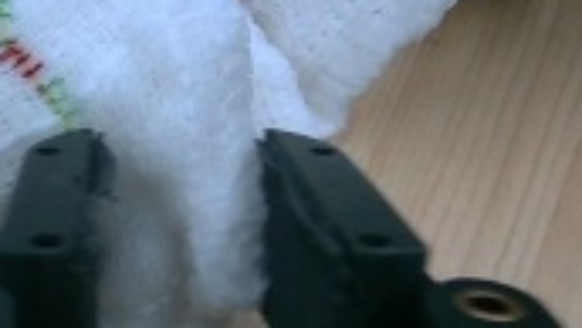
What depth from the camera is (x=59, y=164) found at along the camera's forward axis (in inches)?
3.33

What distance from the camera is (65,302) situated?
70mm

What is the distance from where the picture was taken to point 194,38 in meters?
0.10

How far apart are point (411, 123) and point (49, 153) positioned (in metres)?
0.08

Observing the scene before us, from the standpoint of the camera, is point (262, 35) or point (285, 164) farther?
point (262, 35)

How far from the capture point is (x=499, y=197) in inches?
5.68

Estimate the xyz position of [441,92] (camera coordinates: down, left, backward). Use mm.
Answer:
(-14, -28, -155)

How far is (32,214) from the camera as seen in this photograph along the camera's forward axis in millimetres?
74

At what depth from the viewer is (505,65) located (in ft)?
0.53

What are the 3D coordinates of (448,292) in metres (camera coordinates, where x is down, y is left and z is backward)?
(0.013, -0.015, -0.078)

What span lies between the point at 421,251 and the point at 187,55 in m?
0.04

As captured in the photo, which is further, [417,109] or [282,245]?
[417,109]

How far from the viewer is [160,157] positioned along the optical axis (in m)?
0.09

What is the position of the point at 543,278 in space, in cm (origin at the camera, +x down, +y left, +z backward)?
(2.0, -4.2, -13.7)

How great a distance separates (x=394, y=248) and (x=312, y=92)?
0.203ft

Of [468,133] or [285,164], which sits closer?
[285,164]

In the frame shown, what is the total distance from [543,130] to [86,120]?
0.313 feet

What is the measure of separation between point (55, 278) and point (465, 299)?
4.0cm

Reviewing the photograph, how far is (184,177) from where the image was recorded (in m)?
0.09

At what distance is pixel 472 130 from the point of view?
0.497 feet
